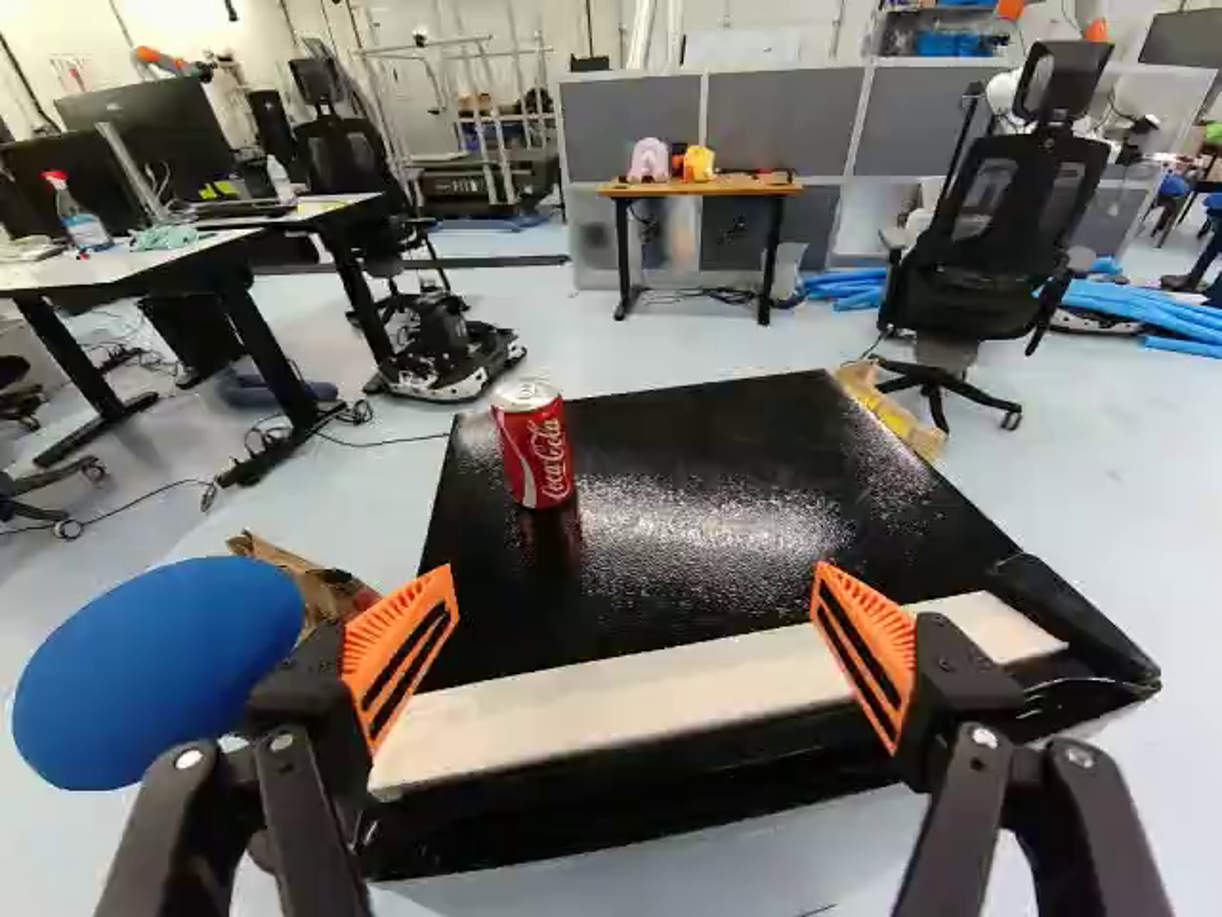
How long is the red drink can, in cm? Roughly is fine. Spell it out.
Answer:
Eleven centimetres
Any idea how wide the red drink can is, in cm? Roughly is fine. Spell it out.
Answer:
Six centimetres
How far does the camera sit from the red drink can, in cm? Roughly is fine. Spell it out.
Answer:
Thirty-seven centimetres
